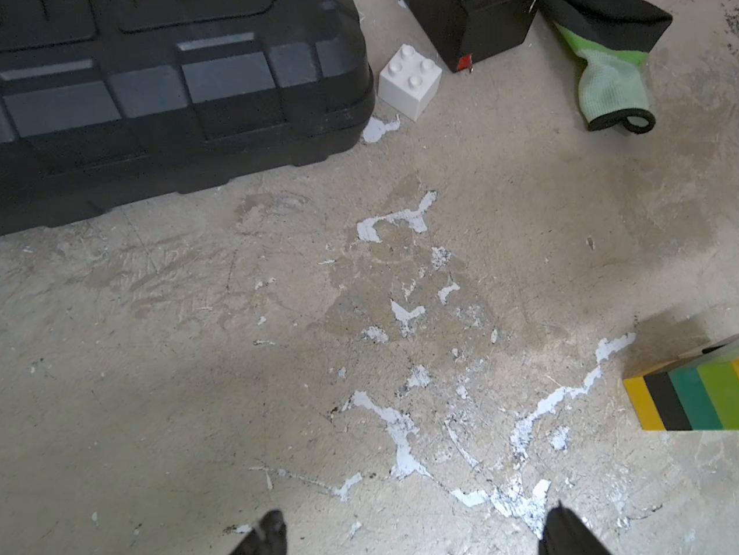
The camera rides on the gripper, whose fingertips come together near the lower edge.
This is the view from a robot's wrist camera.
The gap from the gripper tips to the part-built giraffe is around 6.9 inches.
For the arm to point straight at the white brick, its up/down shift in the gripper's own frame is 3.7 inches up.
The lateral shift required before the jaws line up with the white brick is 0.4 inches to the left.
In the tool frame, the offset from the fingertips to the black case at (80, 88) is 5.5 inches to the left, 3.6 inches up and 4.7 inches forward.
